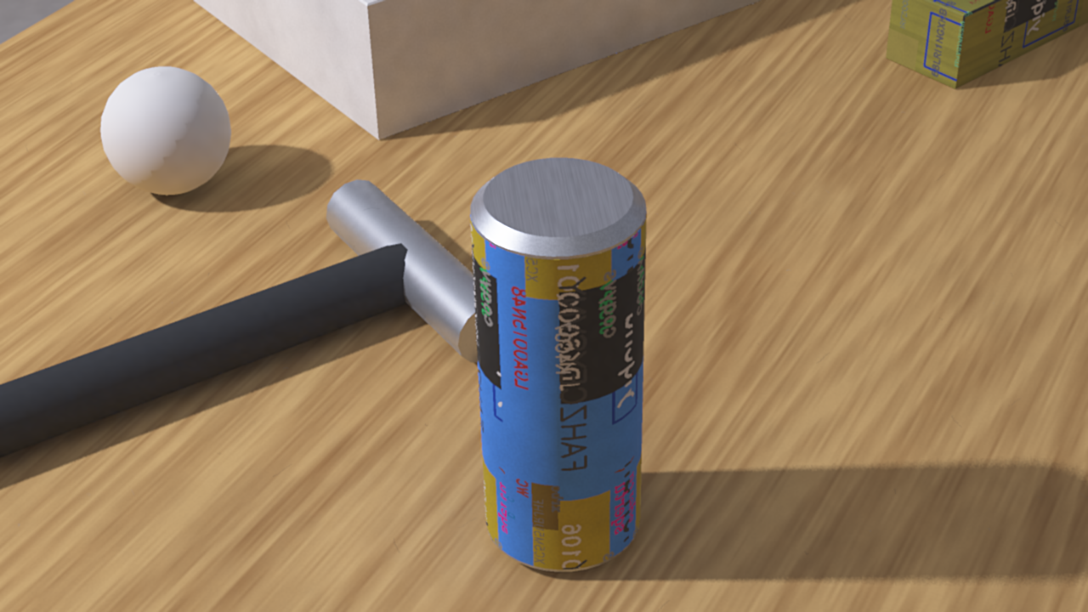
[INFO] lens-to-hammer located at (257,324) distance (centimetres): 65
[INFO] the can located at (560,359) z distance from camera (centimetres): 51
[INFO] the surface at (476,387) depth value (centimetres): 65
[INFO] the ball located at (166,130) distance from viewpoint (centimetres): 73
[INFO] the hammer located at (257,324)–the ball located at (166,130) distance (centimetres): 13
